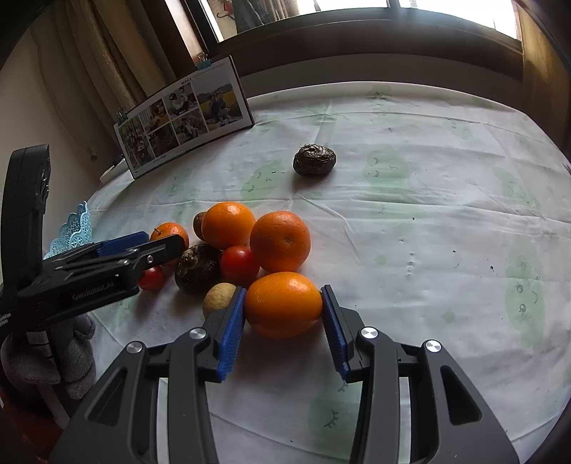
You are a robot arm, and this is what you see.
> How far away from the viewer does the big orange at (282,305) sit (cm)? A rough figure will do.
Roughly 10 centimeters
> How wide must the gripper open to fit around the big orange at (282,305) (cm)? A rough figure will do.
Roughly 4 centimeters
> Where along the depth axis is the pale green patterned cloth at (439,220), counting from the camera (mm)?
Roughly 132 millimeters
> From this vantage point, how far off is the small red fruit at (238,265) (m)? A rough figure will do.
Roughly 0.14 meters
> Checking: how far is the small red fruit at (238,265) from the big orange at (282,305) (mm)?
Roughly 50 millimeters
